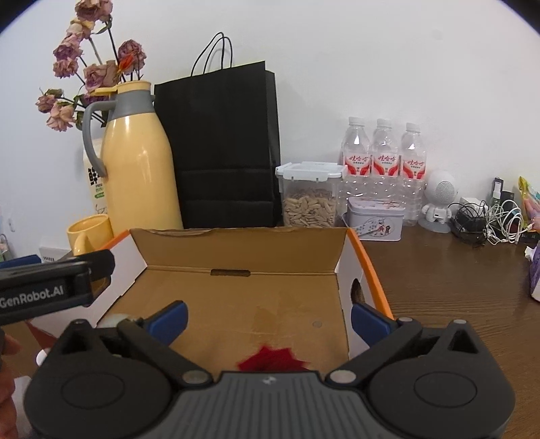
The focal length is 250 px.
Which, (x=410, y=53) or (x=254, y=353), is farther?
(x=410, y=53)

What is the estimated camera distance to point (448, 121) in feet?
1.376

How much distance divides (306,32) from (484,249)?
60.0 centimetres

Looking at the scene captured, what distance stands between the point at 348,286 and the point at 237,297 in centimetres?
13.6

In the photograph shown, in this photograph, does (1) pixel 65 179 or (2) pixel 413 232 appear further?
(1) pixel 65 179

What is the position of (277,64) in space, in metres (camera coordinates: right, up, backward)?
(0.014, 0.392, -0.447)

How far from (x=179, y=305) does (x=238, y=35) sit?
59.0 cm

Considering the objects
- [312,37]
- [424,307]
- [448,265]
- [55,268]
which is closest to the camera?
[55,268]

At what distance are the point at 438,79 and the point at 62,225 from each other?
133.5cm

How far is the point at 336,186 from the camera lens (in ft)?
1.343

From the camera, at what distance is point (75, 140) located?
0.604 meters

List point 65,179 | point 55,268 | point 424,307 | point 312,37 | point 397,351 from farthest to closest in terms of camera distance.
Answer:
point 65,179
point 312,37
point 424,307
point 55,268
point 397,351

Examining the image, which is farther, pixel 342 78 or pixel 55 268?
pixel 342 78

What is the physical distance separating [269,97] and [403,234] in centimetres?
37.2

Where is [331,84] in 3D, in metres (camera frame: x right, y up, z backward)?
(0.130, 0.342, -0.449)

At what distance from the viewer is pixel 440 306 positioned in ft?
0.859

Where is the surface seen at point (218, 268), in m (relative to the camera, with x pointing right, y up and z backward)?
(-0.076, -0.036, -0.359)

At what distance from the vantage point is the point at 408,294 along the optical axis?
0.958 feet

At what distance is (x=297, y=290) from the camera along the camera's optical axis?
0.315m

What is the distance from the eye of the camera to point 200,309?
0.290 m

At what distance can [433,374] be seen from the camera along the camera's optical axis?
5.0 centimetres

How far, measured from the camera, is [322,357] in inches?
8.68

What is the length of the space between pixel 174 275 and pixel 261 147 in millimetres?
263
